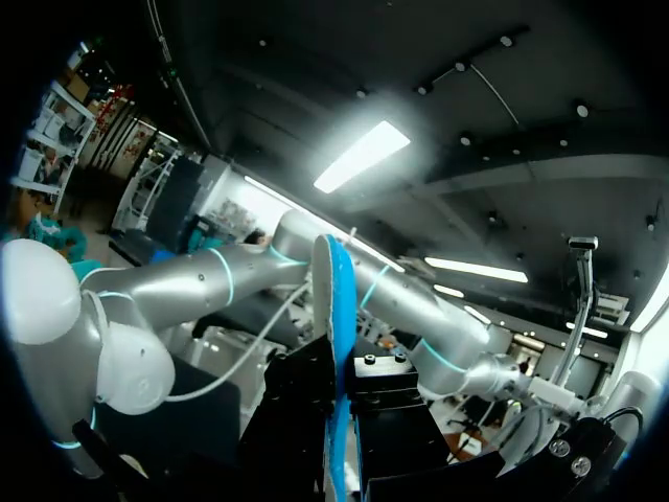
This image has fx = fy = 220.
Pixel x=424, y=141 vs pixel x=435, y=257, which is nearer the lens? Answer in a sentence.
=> Between pixel x=424, y=141 and pixel x=435, y=257, the lens is nearest to pixel x=424, y=141.
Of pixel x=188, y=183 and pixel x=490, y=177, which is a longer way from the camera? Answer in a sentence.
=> Of pixel x=188, y=183 and pixel x=490, y=177, the more remote from the camera is pixel x=490, y=177.
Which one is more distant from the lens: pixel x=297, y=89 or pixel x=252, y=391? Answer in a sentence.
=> Between pixel x=297, y=89 and pixel x=252, y=391, the object deeper in the scene is pixel x=297, y=89.
